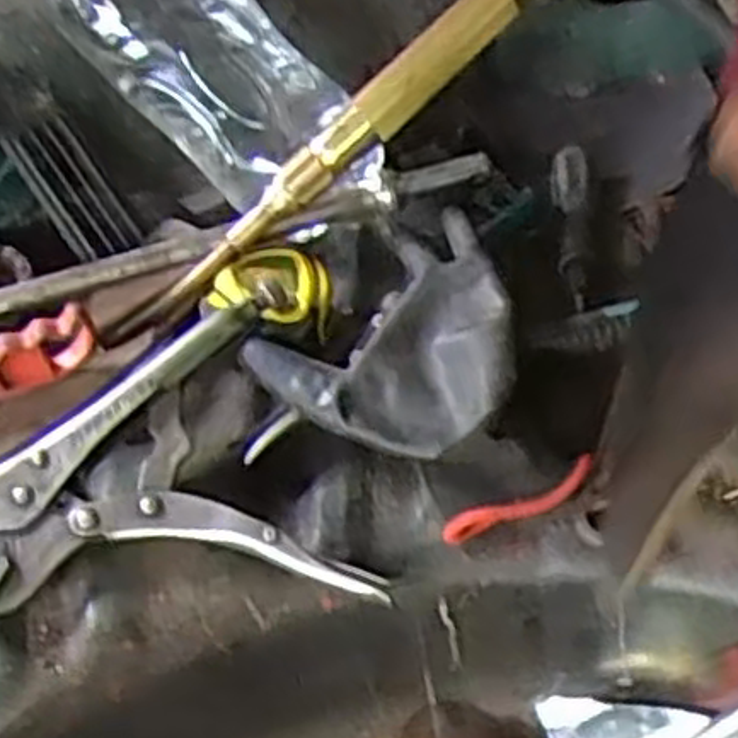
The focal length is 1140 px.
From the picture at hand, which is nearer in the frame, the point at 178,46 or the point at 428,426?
the point at 428,426

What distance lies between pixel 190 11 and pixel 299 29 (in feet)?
0.273

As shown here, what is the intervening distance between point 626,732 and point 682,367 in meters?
0.313

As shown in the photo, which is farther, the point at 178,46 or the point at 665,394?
the point at 178,46

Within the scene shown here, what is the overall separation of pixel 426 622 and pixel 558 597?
0.064 metres

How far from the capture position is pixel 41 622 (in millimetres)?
540

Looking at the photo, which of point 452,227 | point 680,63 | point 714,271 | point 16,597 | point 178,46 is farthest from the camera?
point 680,63

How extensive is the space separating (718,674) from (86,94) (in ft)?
1.633

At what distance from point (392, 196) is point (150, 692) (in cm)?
29.8

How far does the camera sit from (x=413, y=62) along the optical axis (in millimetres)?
610

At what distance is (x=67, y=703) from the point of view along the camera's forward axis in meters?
0.507

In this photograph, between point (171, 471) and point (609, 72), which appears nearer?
point (171, 471)

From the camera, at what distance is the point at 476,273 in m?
0.580

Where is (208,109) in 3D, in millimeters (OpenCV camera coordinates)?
(-94, -152, 670)

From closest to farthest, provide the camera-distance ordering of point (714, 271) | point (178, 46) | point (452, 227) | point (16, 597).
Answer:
point (714, 271) < point (16, 597) < point (452, 227) < point (178, 46)

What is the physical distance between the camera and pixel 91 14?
0.667 metres

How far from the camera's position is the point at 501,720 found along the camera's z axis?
0.596m

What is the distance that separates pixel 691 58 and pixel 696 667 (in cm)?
43.4

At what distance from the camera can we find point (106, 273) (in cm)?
64.0

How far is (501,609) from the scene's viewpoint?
1.797 ft

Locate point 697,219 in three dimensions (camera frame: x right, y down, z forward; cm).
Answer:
(9.9, -4.5, 33.7)

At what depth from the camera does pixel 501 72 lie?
0.796 metres

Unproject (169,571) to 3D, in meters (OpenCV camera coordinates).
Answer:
(-0.093, 0.095, 0.544)
